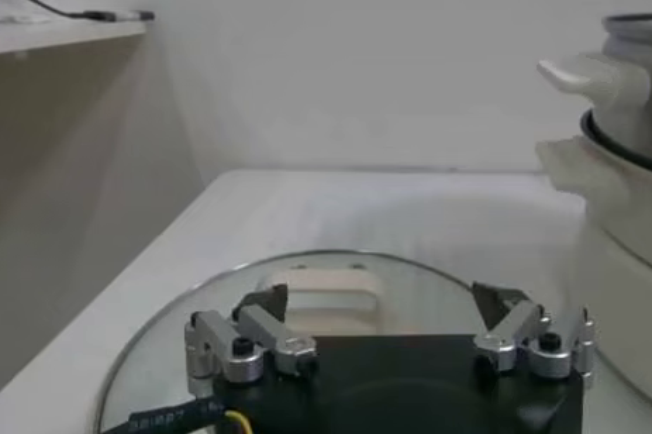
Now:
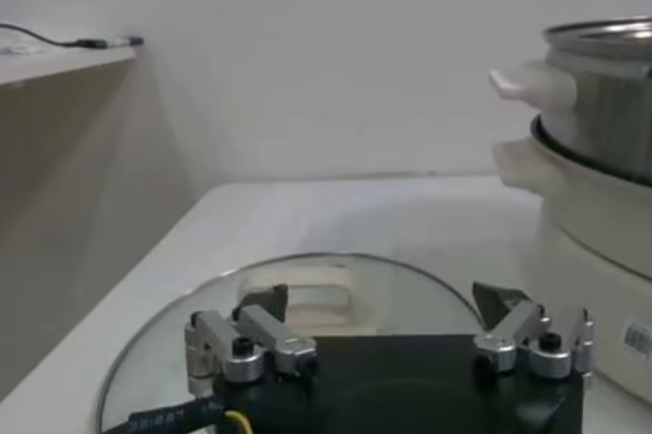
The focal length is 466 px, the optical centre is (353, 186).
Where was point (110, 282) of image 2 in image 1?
[110, 267]
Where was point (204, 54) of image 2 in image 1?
[218, 32]
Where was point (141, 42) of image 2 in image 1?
[152, 18]
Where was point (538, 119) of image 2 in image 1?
[589, 116]
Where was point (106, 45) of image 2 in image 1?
[115, 18]
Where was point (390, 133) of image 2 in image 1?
[410, 124]
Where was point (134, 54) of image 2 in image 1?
[144, 29]
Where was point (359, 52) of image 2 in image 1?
[382, 38]
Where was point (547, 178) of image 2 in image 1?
[604, 183]
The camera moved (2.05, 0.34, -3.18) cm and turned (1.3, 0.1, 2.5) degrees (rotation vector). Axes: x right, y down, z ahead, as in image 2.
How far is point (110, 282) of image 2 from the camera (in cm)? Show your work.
Match in image 1: (110, 267)
Lens distortion: small
Without the rotation = (110, 267) rotated by (-1.3, -0.1, -2.5) degrees = (112, 289)
Parallax in y = 289 − 282 = 7 px, too small to triangulate
Depth ≈ 80.6 cm
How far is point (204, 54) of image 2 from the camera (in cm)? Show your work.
Match in image 1: (218, 32)
Lens distortion: small
Without the rotation = (218, 32) rotated by (-1.3, -0.1, -2.5) degrees = (212, 50)
Parallax in x = 212 − 204 = 8 px, too small to triangulate
Depth ≈ 66.5 cm
